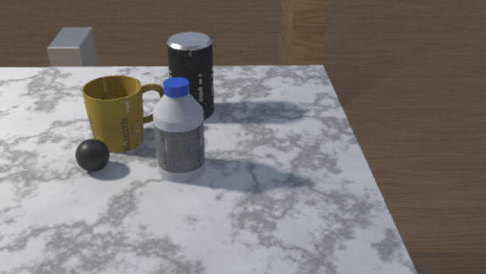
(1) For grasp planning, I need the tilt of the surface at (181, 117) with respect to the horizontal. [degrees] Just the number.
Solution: 54
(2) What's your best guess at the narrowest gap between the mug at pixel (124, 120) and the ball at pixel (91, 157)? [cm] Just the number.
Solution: 1.8
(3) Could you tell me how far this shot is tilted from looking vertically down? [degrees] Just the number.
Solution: 59
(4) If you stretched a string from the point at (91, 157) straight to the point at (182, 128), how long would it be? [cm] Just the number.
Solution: 12.8
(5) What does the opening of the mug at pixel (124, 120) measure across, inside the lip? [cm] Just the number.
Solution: 7.5
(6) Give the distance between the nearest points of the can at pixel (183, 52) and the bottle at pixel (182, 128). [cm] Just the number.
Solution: 9.2
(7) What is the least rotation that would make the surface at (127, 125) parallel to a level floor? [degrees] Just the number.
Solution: 86
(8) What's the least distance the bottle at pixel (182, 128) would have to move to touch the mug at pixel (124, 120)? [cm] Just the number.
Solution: 5.1
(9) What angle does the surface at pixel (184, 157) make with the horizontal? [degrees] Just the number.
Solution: 90
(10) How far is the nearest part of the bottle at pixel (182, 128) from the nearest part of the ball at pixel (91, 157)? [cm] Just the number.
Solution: 6.2
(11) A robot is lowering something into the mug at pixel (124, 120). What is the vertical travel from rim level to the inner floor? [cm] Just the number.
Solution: 8.1
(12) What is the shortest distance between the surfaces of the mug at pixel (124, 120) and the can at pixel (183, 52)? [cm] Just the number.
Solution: 1.8
